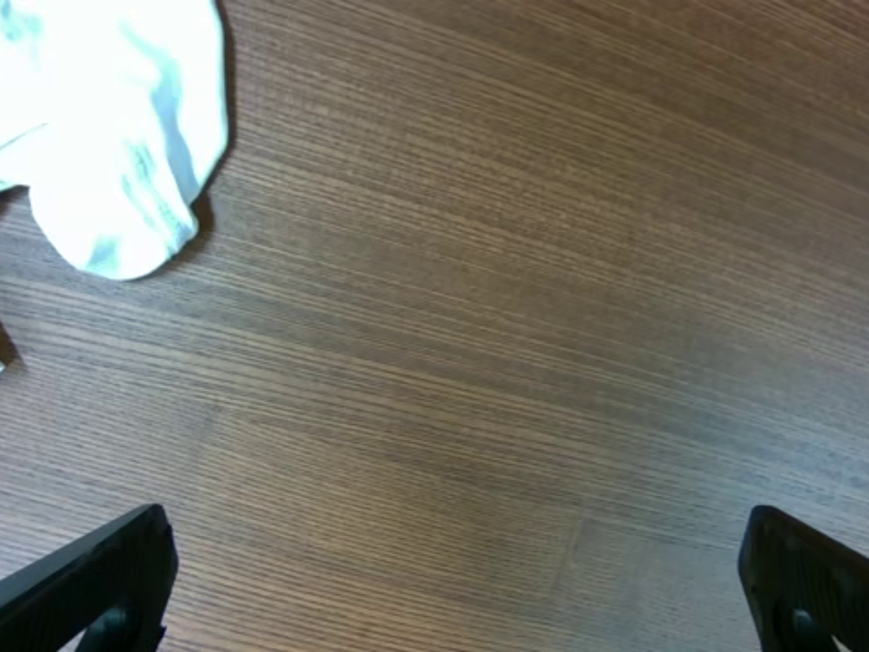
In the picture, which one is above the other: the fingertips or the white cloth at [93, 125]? the white cloth at [93, 125]
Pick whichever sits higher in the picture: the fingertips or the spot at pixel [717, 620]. the fingertips
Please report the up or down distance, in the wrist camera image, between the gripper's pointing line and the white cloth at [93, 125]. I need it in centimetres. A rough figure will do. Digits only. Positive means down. -4
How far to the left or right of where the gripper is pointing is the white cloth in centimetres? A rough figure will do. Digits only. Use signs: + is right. -13
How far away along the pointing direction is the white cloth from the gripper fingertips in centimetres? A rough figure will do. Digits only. 15
